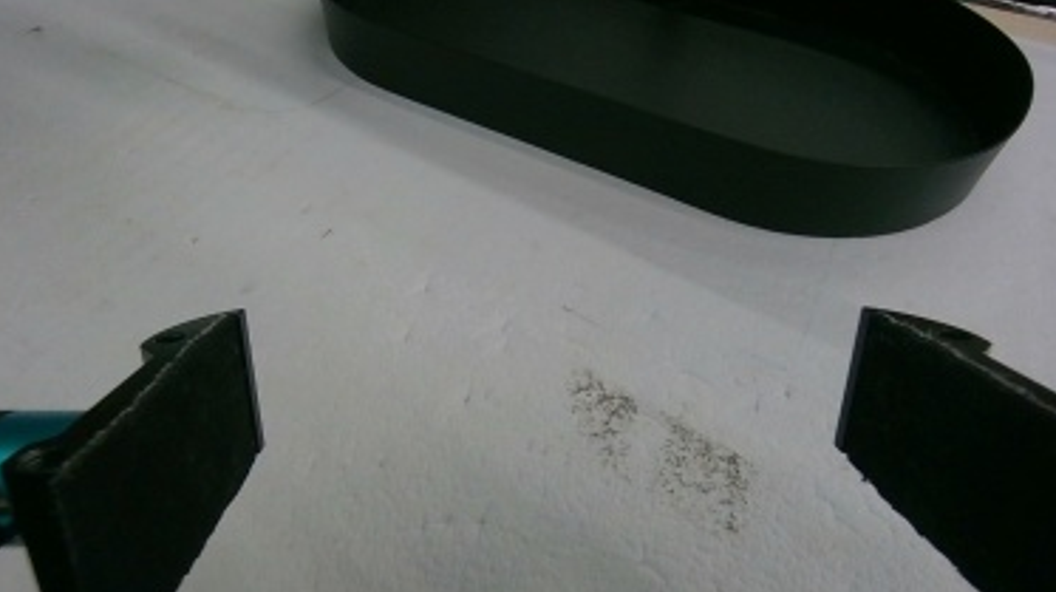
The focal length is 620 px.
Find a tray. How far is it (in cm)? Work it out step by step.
Pixel: (675, 168)
Endpoints: (423, 103), (1029, 103)
Apparent span = 1029 - 423 = 606 px
True span ≈ 22.1 cm
Distance from the camera = focal length × true span / apparent span = 620 × 22.1 / 606 = 22.6 cm
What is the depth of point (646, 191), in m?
0.222
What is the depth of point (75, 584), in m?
0.055
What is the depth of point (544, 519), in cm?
14.6
